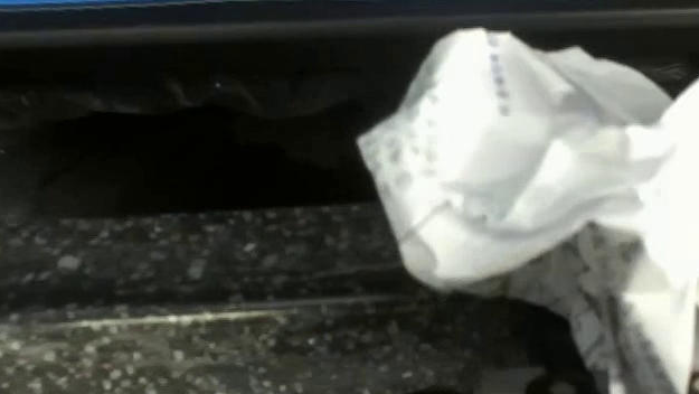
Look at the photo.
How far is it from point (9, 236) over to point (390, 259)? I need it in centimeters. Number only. 8.6
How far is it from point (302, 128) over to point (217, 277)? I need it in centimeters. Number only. 21.2
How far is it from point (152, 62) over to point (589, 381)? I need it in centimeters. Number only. 24.8
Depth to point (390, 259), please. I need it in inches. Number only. 6.9
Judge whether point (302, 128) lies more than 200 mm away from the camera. Yes.
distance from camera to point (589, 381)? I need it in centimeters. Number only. 12.7
